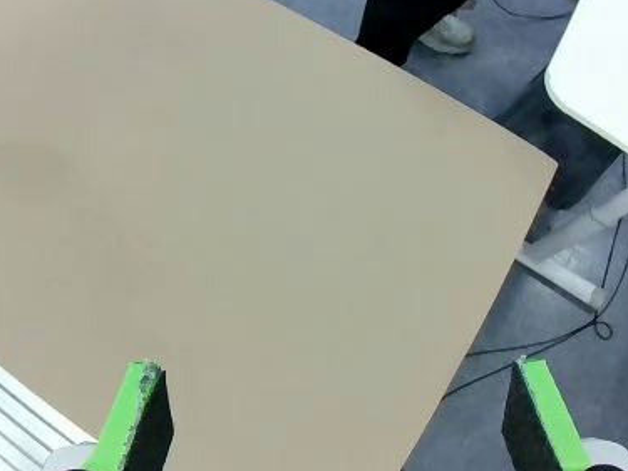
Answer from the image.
1. Which is farther from the spot the photo was taken from, the spot at pixel (370, 171) or the spot at pixel (548, 262)? Use a full sentence.
Of the spot at pixel (370, 171) and the spot at pixel (548, 262), the camera is farther from the spot at pixel (548, 262).
2. the depth at the spot at pixel (396, 237) in m? Use a full sentence.
In this image, the depth of the spot at pixel (396, 237) is roughly 0.729 m.
3. What distance is the spot at pixel (300, 49) from the camera at in m? Use a full sentence.
The spot at pixel (300, 49) has a depth from the camera of 0.786 m.
4. Quick check: how far is the spot at pixel (370, 171) from the spot at pixel (300, 49) in m? Use a full sentence.
The segment joining the spot at pixel (370, 171) and the spot at pixel (300, 49) has a length of 0.195 m.
5. what is distance between the spot at pixel (255, 310) and the spot at pixel (501, 252)
(in m) Use a full sentence.
A straight line from the spot at pixel (255, 310) to the spot at pixel (501, 252) would be 0.311 m long.
